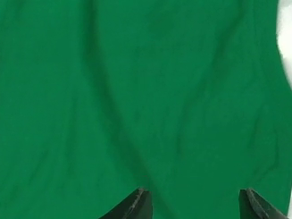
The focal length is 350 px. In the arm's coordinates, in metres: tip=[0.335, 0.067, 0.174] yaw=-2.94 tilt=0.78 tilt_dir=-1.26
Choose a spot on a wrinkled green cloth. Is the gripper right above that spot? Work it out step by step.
Wrinkled green cloth: at (83, 68)
Where the gripper would land: (216, 156)
Offset right in the picture ≈ -0.116 m
Offset up in the picture ≈ 0.077 m
Picture right, in the arm's axes = (cos(yaw), sin(yaw)) = (cos(-2.94), sin(-2.94)) = (-0.980, -0.200)
Picture up, in the arm's axes = (-sin(yaw), cos(yaw)) = (0.200, -0.980)
Move = offset right × picture right + offset up × picture up = -0.116 × (-0.980, -0.200) + 0.077 × (0.200, -0.980) = (0.129, -0.052) m
Target = tip + move = (0.335, 0.067) + (0.129, -0.052) = (0.464, 0.015) m
Length of the move = √(0.129² + (-0.052)²) = 0.139 m
Lined up (within 0.02 m)? 0.139 ≥ 0.02, so no
